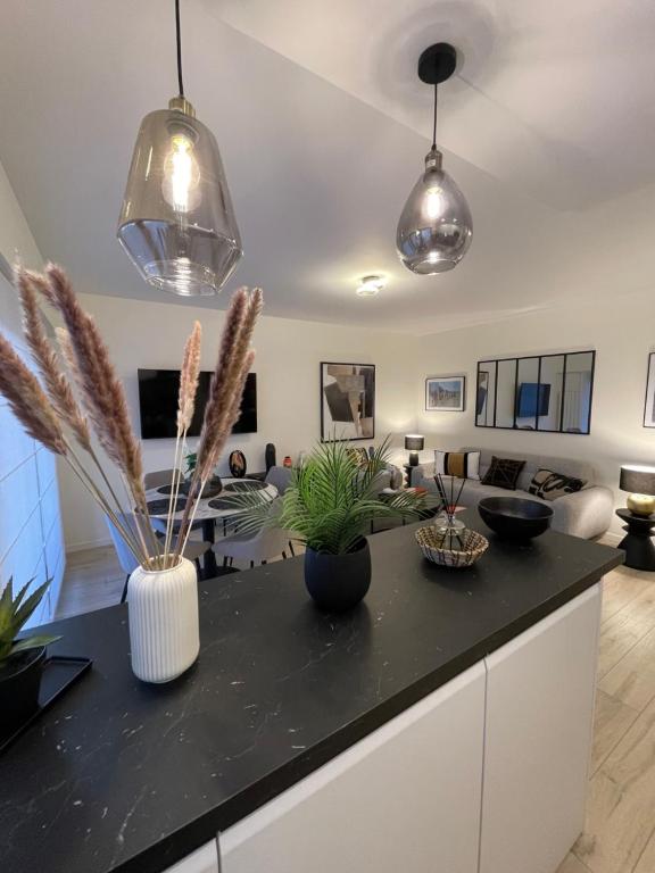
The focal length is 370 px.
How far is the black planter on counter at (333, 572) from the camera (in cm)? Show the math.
Endpoints: (354, 543), (354, 608)
Real size ≈ 15.8 cm
Size in pixels = 608 − 543 = 65 px
Distance from the camera = focal length × real size ÷ size in pixels = 370 × 15.8 ÷ 65 = 89.9 cm
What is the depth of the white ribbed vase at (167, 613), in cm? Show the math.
Endpoints: (160, 569), (167, 683)
Real size ≈ 20.3 cm
Size in pixels = √((167 − 160)² + (683 − 569)²) = 114 px
Distance from the camera = focal length × real size ÷ size in pixels = 370 × 20.3 ÷ 114 = 65.9 cm
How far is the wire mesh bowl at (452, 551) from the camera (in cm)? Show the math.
Endpoints: (416, 541), (488, 546)
Real size ≈ 23.6 cm
Size in pixels = √((488 − 416)² + (546 − 541)²) = 72 px
Distance from the camera = focal length × real size ÷ size in pixels = 370 × 23.6 ÷ 72 = 121.3 cm
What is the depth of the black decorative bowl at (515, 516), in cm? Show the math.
Endpoints: (477, 510), (552, 516)
Real size ≈ 26.4 cm
Size in pixels = √((552 − 477)² + (516 − 510)²) = 75 px
Distance from the camera = focal length × real size ÷ size in pixels = 370 × 26.4 ÷ 75 = 130.2 cm
